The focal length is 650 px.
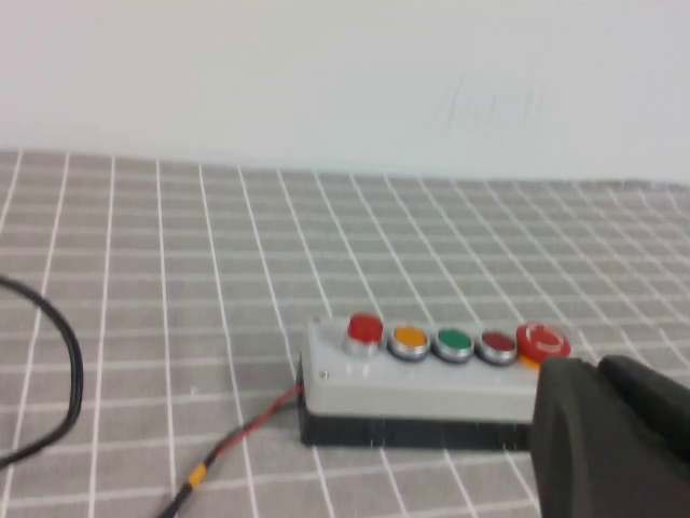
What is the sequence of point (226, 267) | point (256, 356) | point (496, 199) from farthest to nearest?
1. point (496, 199)
2. point (226, 267)
3. point (256, 356)

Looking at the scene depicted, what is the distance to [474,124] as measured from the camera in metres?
0.860

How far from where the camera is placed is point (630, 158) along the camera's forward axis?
3.109 feet

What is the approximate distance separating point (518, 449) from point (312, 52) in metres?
0.502

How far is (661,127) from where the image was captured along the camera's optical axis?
0.934m

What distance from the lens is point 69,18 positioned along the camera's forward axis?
2.261 feet

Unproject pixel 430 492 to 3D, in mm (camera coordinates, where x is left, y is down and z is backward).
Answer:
(-62, 152, -444)

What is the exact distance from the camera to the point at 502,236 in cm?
76.1

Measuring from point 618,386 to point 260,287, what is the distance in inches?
20.42

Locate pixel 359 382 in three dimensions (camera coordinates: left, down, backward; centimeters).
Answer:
(-1.4, 7.6, -42.9)

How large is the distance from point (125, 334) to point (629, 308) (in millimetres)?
490

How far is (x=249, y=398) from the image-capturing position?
19.27 inches

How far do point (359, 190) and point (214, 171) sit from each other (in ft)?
0.585

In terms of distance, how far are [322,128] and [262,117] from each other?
0.077 meters

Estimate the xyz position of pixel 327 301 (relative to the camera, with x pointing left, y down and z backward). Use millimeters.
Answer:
(10, 32, -605)

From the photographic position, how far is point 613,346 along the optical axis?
614 mm

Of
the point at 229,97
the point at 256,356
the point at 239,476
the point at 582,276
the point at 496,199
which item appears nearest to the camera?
the point at 239,476

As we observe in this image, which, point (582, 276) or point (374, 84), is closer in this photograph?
point (582, 276)

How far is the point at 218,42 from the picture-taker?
0.735m

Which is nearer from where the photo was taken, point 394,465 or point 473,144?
point 394,465

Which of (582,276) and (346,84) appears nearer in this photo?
(582,276)

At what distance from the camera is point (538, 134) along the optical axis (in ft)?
2.922

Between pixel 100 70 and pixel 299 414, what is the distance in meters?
0.469
